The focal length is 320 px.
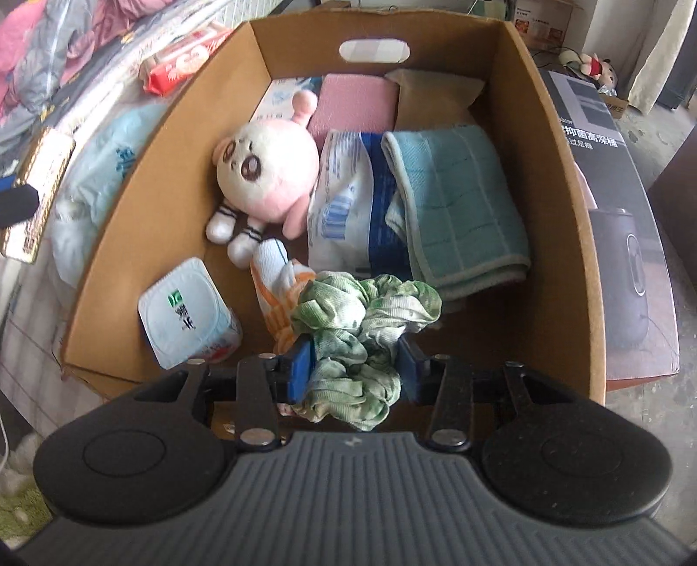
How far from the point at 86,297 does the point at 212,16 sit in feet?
3.037

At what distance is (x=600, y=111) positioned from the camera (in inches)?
15.82

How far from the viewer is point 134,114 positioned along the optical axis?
0.248 meters

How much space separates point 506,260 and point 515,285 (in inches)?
1.43

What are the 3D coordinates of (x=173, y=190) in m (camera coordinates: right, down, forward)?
(-0.146, -0.062, 0.230)

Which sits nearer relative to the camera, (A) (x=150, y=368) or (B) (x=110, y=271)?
(B) (x=110, y=271)

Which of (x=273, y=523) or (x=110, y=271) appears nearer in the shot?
(x=273, y=523)

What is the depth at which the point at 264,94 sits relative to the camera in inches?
13.65

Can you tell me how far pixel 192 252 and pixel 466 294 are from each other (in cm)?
22.5

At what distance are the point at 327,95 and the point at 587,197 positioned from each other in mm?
344

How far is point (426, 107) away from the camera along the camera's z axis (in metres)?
0.288

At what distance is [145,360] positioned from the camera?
0.207 m

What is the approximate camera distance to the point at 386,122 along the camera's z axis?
0.972 ft

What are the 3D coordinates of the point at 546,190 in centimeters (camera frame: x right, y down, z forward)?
(11.9, -4.7, 17.1)

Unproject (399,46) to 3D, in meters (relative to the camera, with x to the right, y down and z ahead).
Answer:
(0.051, -0.242, 0.296)

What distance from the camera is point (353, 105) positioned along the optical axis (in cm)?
30.6

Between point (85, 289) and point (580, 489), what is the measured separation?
240 mm

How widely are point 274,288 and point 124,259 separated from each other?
0.113 metres

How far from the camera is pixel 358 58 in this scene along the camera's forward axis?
0.319 metres

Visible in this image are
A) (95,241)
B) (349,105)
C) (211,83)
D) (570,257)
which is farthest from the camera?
(349,105)

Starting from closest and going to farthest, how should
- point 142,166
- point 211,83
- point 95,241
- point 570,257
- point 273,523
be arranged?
point 273,523
point 570,257
point 95,241
point 142,166
point 211,83

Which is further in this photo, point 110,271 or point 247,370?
point 110,271

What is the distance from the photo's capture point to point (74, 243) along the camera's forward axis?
195 mm
